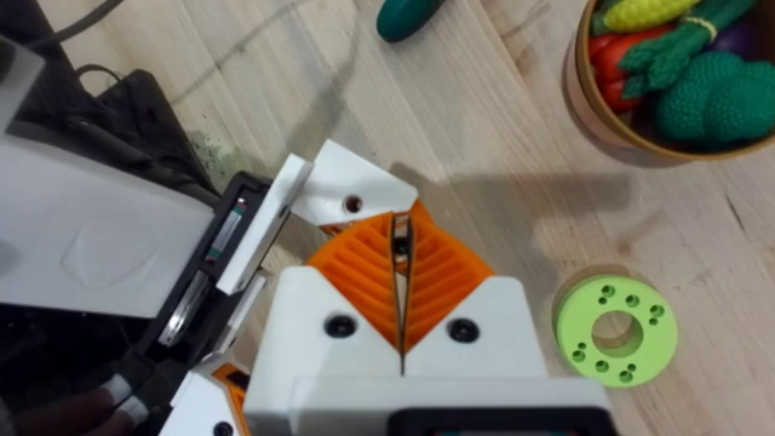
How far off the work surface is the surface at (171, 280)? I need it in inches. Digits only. 7.9
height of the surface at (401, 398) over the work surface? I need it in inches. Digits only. 12.2
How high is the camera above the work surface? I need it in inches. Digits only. 15.0
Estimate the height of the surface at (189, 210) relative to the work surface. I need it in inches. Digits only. 7.9
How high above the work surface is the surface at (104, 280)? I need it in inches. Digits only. 8.9
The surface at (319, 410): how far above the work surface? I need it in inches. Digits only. 12.3
